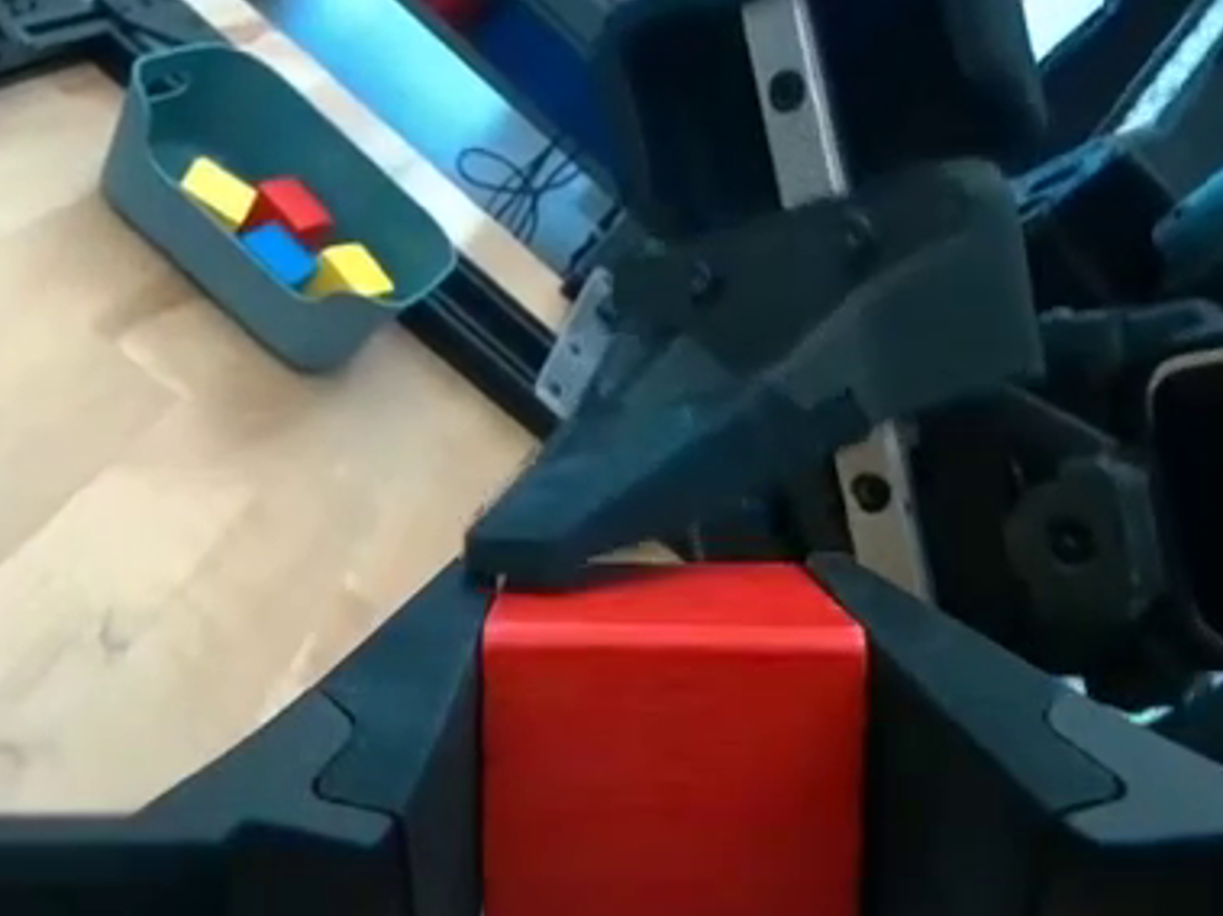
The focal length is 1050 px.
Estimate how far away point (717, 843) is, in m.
0.077
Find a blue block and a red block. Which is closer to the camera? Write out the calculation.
Blue block: at (282, 253), depth ≈ 47.3 cm
Red block: at (676, 678), depth ≈ 7.8 cm
Compare the depths: 7.8 < 47.3
Answer: red block
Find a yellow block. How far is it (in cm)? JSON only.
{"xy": [208, 182], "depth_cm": 46.6}
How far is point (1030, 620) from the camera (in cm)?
15.3
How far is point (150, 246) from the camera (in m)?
0.461
